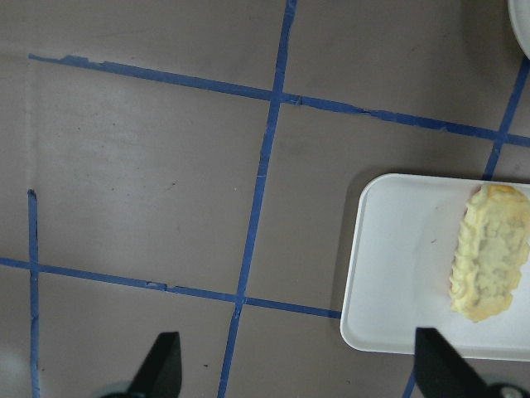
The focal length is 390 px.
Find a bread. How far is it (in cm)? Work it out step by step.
Position in the image: (492, 250)
Endpoints: (478, 321), (505, 186)
Size in pixels = √((505 − 478)² + (321 − 186)²) = 138 px
True size ≈ 15.0 cm
Depth = focal length × true size ÷ size in pixels = 390 × 15.0 ÷ 138 = 42.4 cm
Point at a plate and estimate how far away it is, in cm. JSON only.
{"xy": [409, 215], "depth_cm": 42.3}
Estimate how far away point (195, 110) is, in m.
0.394
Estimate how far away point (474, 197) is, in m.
0.388
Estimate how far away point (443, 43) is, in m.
0.372
